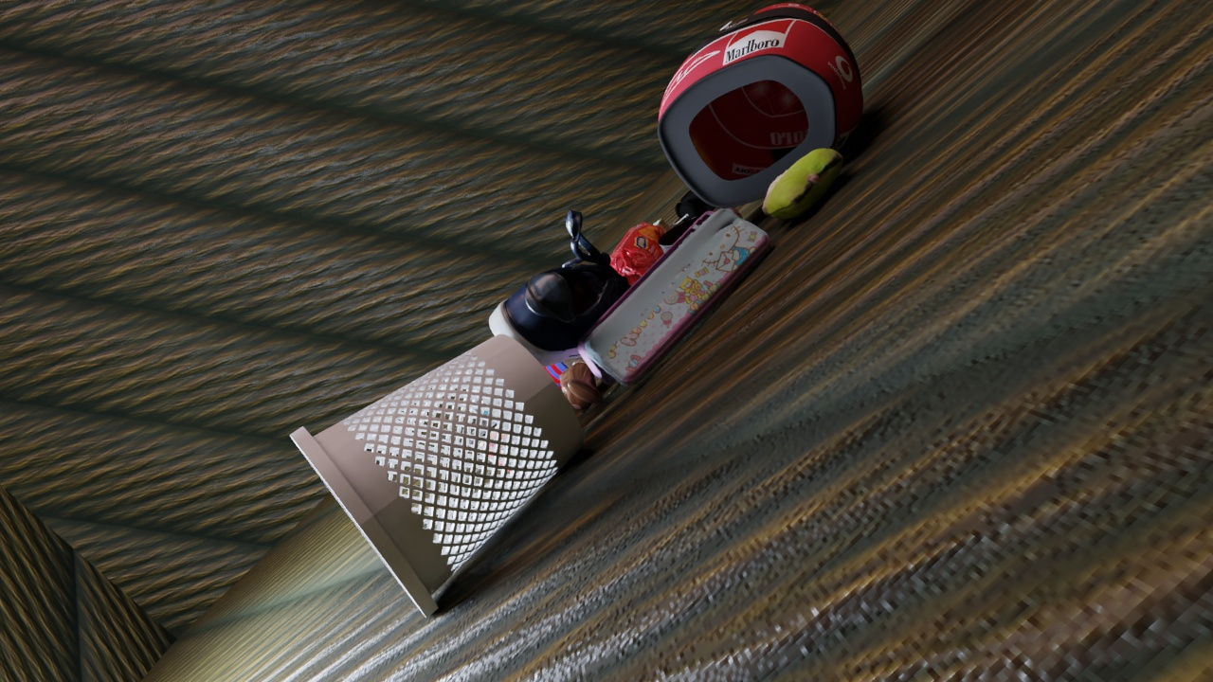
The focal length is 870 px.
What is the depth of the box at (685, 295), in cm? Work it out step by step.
Opposite edges: (596, 371), (747, 220)
Physical span ~ 21.8 cm
Span in pixels = sqrt((747 - 596)**2 + (371 - 220)**2) = 214 px
Depth = focal length * physical span / span in pixels = 870 * 21.8 / 214 = 88.6 cm
